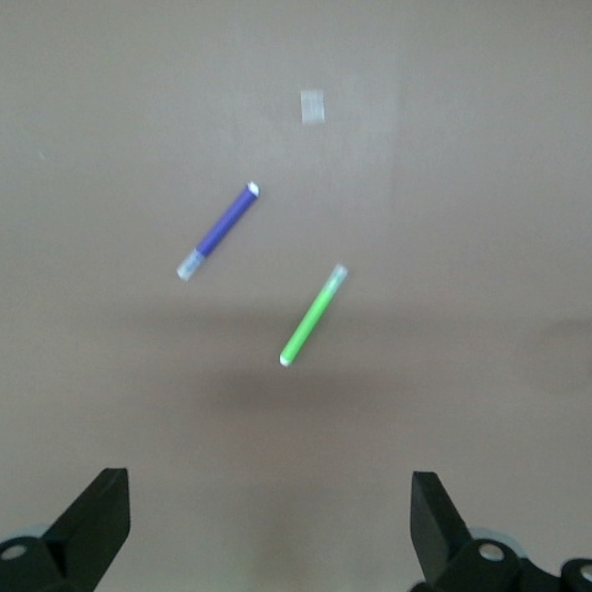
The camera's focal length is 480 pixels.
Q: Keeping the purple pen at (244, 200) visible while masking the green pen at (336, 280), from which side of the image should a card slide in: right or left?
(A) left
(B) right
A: (B)
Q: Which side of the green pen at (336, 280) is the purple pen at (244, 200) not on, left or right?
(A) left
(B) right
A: (B)
